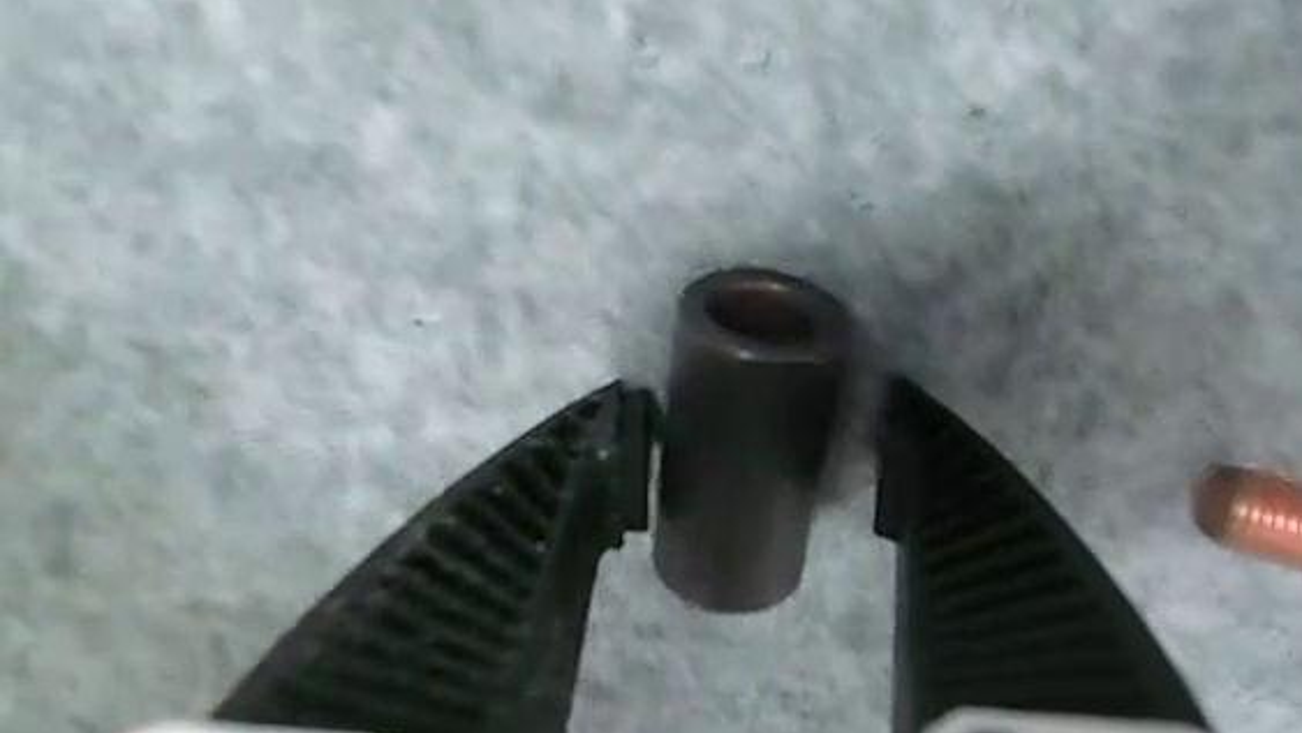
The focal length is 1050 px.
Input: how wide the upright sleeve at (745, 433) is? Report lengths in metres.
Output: My estimate is 0.020 m.
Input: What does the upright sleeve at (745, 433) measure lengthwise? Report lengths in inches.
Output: That's around 1.7 in.
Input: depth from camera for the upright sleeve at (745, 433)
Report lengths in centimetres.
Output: Approximately 11.6 cm.
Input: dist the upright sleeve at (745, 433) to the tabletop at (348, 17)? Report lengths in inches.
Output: Close to 2.4 in.
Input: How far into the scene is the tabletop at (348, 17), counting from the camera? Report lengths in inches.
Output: It's about 4.3 in away.
